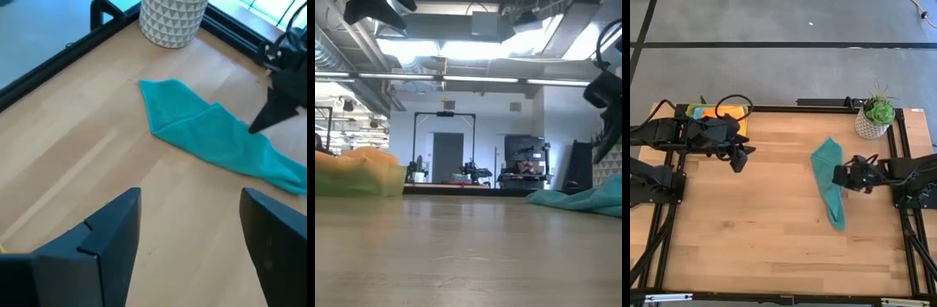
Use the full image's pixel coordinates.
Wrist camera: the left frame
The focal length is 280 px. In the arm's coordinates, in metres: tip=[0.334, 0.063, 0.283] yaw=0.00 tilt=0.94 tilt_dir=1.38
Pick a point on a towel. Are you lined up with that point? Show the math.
Towel: at (222, 135)
Where the gripper would land if it went straight down: (115, 292)
Offset right in the image ≈ 0.162 m
Offset up in the image ≈ 0.257 m
Image right, in the arm's axes = (cos(yaw), sin(yaw)) = (cos(0.00), sin(0.00)) = (1.000, 0.000)
Image up, in the arm's axes = (-sin(yaw), cos(yaw)) = (0.000, 1.000)
Move = offset right × image right + offset up × image up = 0.162 × (1.000, 0.000) + 0.257 × (0.000, 1.000) = (0.162, 0.257) m
Target = tip + move = (0.334, 0.063) + (0.162, 0.257) = (0.496, 0.320) m
Length of the move = √(0.162² + 0.257²) = 0.304 m
Lined up (within 0.02 m)? 0.304 ≥ 0.02, so no
